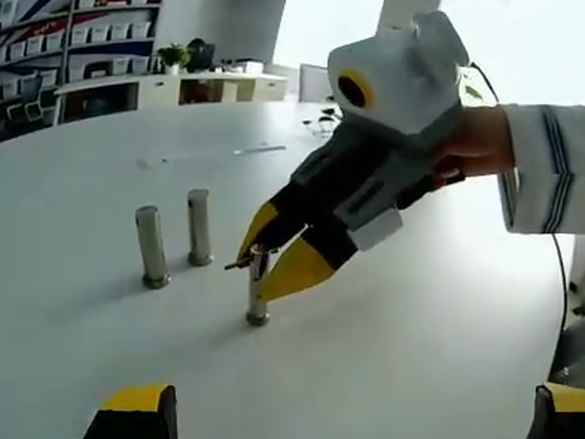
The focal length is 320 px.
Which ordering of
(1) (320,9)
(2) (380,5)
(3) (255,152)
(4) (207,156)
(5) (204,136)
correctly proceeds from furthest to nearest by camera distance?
1. (1) (320,9)
2. (2) (380,5)
3. (5) (204,136)
4. (3) (255,152)
5. (4) (207,156)

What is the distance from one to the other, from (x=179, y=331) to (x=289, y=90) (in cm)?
406.2

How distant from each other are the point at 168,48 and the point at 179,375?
343.5 cm

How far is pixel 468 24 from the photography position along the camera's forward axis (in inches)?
78.32

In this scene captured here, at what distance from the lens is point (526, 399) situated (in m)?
0.164

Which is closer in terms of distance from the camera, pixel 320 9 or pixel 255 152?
pixel 255 152

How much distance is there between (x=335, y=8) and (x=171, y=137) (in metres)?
3.467

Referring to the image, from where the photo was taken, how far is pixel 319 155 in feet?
0.741

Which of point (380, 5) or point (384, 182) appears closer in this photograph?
point (384, 182)

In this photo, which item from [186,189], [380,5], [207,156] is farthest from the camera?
[380,5]

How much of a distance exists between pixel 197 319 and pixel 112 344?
7.0 cm

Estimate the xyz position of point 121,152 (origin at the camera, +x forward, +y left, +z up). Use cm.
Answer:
(53.8, 33.5, 13.4)

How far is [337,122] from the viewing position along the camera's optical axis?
981 millimetres

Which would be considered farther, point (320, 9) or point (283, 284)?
point (320, 9)

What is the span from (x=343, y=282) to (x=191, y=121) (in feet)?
2.277

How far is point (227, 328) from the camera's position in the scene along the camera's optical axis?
8.61 inches

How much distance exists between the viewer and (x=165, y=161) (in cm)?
51.0

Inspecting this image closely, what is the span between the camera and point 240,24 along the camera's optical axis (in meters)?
4.578

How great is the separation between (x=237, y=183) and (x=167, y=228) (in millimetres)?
149

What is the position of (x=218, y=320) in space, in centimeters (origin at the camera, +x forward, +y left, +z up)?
(22.4, 5.8, -7.4)

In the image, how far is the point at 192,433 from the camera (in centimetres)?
14.3

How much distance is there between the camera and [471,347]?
0.710 feet

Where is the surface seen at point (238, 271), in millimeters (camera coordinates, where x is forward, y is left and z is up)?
(278, 49, -46)
